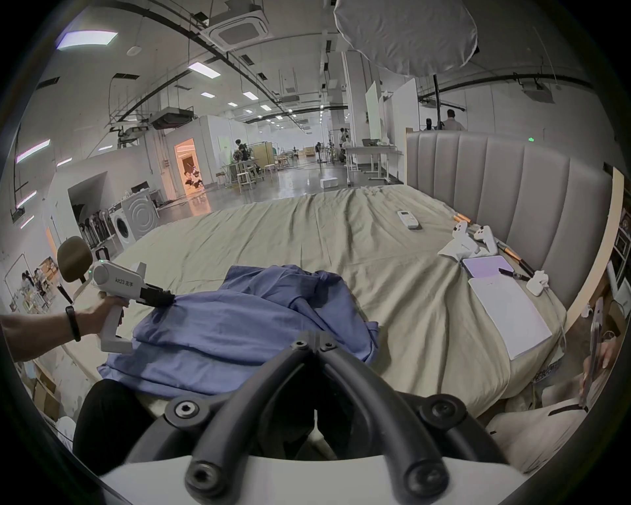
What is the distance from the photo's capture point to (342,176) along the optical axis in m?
4.34

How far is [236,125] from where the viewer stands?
6149mm

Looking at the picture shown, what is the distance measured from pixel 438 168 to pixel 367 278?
70.9 cm

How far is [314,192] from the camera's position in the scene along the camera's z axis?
10.717 ft

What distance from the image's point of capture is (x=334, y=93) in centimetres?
572.8

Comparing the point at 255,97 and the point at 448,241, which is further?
the point at 255,97

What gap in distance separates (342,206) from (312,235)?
0.29 m

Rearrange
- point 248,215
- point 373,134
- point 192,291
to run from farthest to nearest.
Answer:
1. point 373,134
2. point 248,215
3. point 192,291

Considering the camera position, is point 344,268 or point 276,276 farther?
point 344,268

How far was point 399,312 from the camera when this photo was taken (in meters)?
0.30

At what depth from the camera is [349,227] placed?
623 millimetres

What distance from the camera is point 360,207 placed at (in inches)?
30.94

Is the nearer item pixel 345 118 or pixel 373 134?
pixel 373 134

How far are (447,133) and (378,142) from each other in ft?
10.04

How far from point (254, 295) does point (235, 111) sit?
8.78m

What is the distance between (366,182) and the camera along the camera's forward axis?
340.8cm

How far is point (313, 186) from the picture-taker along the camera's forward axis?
3.72 meters

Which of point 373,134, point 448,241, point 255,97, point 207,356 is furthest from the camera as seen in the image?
point 255,97

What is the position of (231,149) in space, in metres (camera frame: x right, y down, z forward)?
(-3.579, -4.396, 6.630)

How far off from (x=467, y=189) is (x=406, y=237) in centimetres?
37.3

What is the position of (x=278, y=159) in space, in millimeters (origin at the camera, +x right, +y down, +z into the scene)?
(-1460, -3659, 6652)

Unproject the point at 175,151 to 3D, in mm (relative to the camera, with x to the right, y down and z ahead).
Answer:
(-5702, -4102, 5440)

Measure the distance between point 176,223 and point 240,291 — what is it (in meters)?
1.13
